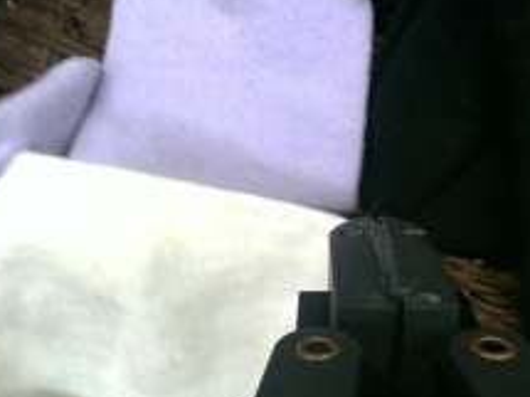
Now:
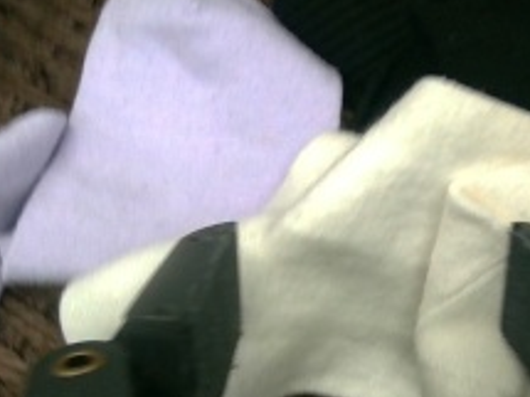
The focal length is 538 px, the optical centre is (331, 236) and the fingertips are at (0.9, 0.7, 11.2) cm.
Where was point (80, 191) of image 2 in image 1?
[119, 137]
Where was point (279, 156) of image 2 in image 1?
[311, 86]
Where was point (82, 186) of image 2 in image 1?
[121, 131]
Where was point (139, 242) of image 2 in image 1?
[178, 188]
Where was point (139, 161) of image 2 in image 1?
[173, 102]
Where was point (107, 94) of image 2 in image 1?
[137, 37]
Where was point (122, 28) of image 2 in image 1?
out of view
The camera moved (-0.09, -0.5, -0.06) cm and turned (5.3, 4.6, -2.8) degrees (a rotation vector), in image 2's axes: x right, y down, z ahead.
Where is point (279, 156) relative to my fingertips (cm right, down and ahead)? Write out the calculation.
Same point in image 1: (311, 86)
Lens distortion: small
With the camera's turn undone = (311, 86) rotated by (-5.3, -4.6, 2.8) degrees = (274, 136)
Parallax in y = 136 - 156 = -20 px
Pixels from centre = 136 - 236 = -100 px
Depth = (focal length * move down - pixels from centre * move ahead) / parallax = (538 * (-0.5) - (-100) * (-0.06)) / (-20) = (-269 - 6) / (-20) = -275 / (-20) = 13.8 cm
Right of the camera = (x - centre x) * depth / focal length = (279 - 331) * 13.8 / 538 = -1.3 cm
Down from the camera = (y - centre y) * depth / focal length = (156 - 236) * 13.8 / 538 = -2.1 cm
Offset = (right, down, depth) - fingertips = (-1.3, -2.1, 13.8) - (0.9, 0.7, 11.2) = (-2.2, -2.8, 2.6) cm
Is that point where the fingertips would close? no
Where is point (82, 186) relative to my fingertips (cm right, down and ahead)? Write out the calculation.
Same point in image 1: (121, 131)
Lens distortion: small
With the camera's turn undone = (121, 131) rotated by (-5.3, -4.6, 2.8) degrees = (77, 168)
Parallax in y = 168 - 186 = -18 px
Pixels from centre = 168 - 236 = -68 px
Depth = (focal length * move down - pixels from centre * move ahead) / parallax = (538 * (-0.5) - (-68) * (-0.06)) / (-18) = (-269 - 4.08) / (-18) = -273.08 / (-18) = 15.2 cm
Right of the camera = (x - centre x) * depth / focal length = (82 - 331) * 15.2 / 538 = -7.0 cm
Down from the camera = (y - centre y) * depth / focal length = (186 - 236) * 15.2 / 538 = -1.4 cm
Offset = (right, down, depth) - fingertips = (-7.0, -1.4, 15.2) - (0.9, 0.7, 11.2) = (-7.9, -2.1, 4.0) cm
Is that point where the fingertips would close? no
